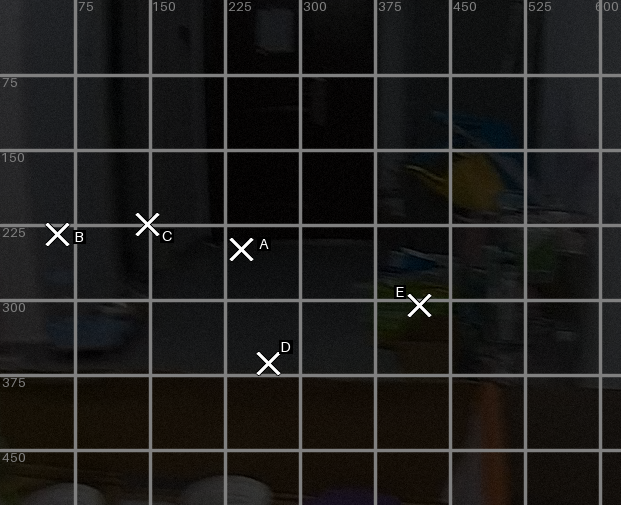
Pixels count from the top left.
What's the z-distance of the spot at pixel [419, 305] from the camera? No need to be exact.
From the viewpoint of this photo, the spot at pixel [419, 305] is 269 cm away.
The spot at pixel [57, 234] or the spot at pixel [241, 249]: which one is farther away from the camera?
Of the two, the spot at pixel [57, 234] and the spot at pixel [241, 249], the farther is the spot at pixel [241, 249].
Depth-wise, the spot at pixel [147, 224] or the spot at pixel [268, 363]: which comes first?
Out of the spot at pixel [147, 224] and the spot at pixel [268, 363], closest to the camera is the spot at pixel [268, 363].
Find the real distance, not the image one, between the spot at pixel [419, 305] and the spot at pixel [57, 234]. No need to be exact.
The distance from the spot at pixel [419, 305] to the spot at pixel [57, 234] is 157 cm.
